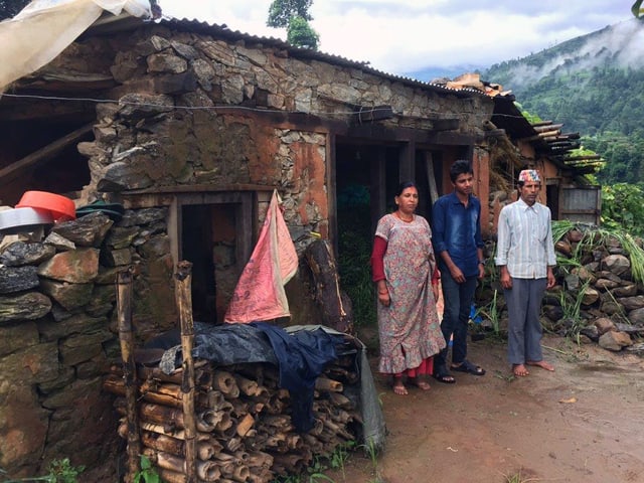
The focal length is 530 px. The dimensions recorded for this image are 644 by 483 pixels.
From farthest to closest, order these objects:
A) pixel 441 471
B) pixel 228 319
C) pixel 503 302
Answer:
pixel 503 302
pixel 228 319
pixel 441 471

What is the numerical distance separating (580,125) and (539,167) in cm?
2510

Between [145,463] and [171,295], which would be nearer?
[145,463]

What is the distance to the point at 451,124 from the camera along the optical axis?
650 centimetres

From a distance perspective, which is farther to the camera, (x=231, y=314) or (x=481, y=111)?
(x=481, y=111)

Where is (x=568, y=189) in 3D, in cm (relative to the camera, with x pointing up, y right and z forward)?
(109, 516, 1106)

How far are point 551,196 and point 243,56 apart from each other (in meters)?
8.78

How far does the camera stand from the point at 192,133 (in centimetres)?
400

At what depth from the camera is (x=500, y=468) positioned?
11.1 feet

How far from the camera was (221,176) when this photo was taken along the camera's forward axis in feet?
13.9

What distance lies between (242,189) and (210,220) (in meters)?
0.60

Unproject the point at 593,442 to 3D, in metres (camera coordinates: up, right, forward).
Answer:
(-1.42, 1.92, 3.72)

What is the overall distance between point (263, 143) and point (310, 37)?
1317cm

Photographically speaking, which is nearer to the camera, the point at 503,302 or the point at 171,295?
the point at 171,295

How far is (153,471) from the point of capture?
295cm

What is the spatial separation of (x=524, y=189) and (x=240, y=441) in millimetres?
3312

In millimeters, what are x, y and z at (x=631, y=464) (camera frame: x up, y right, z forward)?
(-1445, 2007, 3418)

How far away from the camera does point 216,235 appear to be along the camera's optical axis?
4.70 metres

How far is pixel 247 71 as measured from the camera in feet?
14.4

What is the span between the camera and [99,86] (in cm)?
393

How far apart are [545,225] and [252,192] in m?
2.71

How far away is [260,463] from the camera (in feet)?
9.75

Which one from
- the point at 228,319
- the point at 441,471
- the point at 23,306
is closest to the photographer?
the point at 23,306
